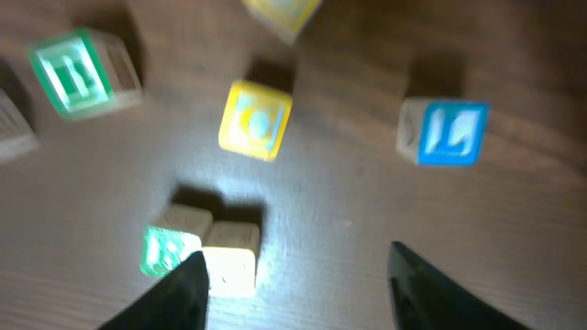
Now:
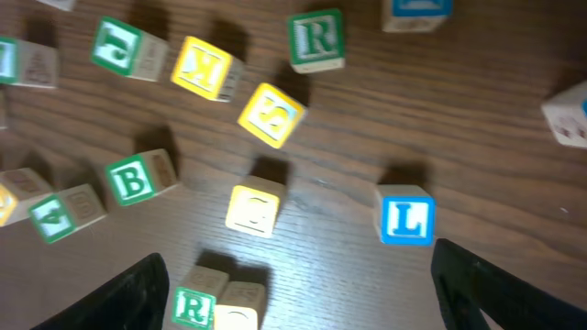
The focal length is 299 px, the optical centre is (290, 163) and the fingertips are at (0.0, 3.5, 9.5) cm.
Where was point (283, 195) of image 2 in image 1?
[290, 109]
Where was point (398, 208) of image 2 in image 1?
[442, 119]
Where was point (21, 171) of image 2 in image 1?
out of view
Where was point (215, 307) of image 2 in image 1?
[202, 250]
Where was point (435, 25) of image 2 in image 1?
out of view
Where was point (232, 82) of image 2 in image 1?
out of view
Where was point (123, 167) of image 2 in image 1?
[59, 50]
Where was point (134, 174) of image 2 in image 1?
[77, 65]
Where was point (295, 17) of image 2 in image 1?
out of view
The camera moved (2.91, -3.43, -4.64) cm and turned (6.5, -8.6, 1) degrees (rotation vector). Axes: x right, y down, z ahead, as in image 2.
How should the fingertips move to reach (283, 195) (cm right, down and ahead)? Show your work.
Same point in image 1: (290, 109)
Lens distortion: small
Without the rotation = (290, 109) rotated by (-6.5, 8.6, -1) degrees = (334, 143)
Parallax in y = 143 − 195 = -52 px
Pixels from centre = 143 − 163 = -20 px
Depth = (focal length × move down − pixels from centre × move ahead) ÷ parallax = (299 × (-3.43) − (-20) × (-4.64)) ÷ (-52) = (-1025.57 − 92.8) ÷ (-52) = -1118.37 ÷ (-52) = 21.5 cm
Right of the camera = (x − centre x) × depth ÷ focal length = (283 − 290) × 21.5 ÷ 299 = -0.5 cm
Down from the camera = (y − centre y) × depth ÷ focal length = (195 − 163) × 21.5 ÷ 299 = 2.3 cm
From the fingertips = (right, down, depth) − fingertips = (-0.5, 2.3, 21.5) − (0.0, 3.5, 9.5) = (-0.5, -1.2, 12.0) cm
Would the fingertips close on that exact spot? no
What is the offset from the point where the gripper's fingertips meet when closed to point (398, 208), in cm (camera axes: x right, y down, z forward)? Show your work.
Same point in image 1: (442, 119)
Lens distortion: small
Without the rotation = (442, 119) rotated by (-6.5, 8.6, -1) degrees = (501, 148)
Parallax in x = 501 − 398 = 103 px
Pixels from centre = 501 − 290 = 211 px
Depth = (focal length × move right − pixels from centre × move ahead) ÷ parallax = (299 × 2.91 − 211 × (-4.64)) ÷ 103 = (870.09 − (-979.04)) ÷ 103 = 1849.13 ÷ 103 = 18.0 cm
Right of the camera = (x − centre x) × depth ÷ focal length = (398 − 290) × 18.0 ÷ 299 = 6.5 cm
Down from the camera = (y − centre y) × depth ÷ focal length = (208 − 163) × 18.0 ÷ 299 = 2.7 cm
From the fingertips = (right, down, depth) − fingertips = (6.5, 2.7, 18.0) − (0.0, 3.5, 9.5) = (6.5, -0.8, 8.5) cm
Would the fingertips close on that exact spot? no
